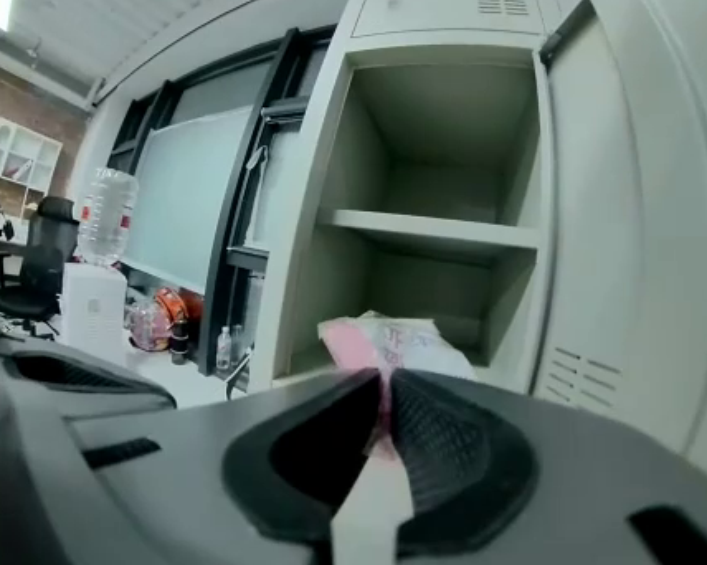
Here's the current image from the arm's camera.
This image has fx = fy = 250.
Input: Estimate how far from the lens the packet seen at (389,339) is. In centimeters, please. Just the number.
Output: 13.9
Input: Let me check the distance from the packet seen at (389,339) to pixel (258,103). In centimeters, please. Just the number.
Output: 156.8
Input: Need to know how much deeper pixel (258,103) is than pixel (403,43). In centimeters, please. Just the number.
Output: 95.3
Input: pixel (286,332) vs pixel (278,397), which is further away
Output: pixel (286,332)
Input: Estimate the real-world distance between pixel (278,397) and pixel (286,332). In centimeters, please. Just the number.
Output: 20.2
